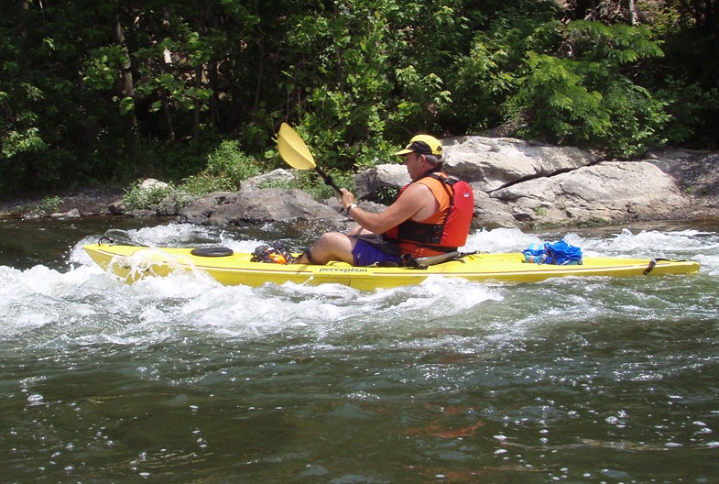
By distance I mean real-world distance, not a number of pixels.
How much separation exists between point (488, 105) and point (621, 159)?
96.8 inches

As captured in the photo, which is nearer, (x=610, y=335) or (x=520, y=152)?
(x=610, y=335)

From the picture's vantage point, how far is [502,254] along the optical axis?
419 inches

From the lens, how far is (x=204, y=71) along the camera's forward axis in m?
23.9

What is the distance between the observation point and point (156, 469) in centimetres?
501

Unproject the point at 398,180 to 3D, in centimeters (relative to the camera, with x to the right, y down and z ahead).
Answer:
(46, -73, 1822)

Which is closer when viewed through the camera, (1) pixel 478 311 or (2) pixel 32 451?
(2) pixel 32 451

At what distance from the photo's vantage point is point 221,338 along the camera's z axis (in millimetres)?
7910

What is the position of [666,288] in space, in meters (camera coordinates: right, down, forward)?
(1.90, 0.29, 9.59)

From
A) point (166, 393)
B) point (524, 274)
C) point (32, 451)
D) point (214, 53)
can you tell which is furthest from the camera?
point (214, 53)

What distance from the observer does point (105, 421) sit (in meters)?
5.78

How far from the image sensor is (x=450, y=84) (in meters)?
21.1

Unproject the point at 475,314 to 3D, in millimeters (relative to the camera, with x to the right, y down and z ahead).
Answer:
(648, 406, 8602)

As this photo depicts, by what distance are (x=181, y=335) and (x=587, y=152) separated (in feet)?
38.8

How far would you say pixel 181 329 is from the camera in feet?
27.1

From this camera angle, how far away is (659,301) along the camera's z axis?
898cm

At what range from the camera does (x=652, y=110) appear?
1908 centimetres

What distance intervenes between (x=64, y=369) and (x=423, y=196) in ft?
9.79

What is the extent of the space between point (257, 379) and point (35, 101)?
48.0 feet

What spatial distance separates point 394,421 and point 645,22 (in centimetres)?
1749

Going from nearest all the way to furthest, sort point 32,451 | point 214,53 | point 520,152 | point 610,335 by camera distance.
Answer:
point 32,451 → point 610,335 → point 520,152 → point 214,53

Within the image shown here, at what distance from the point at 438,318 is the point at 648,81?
13.3 metres

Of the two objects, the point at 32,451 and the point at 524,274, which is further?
the point at 524,274
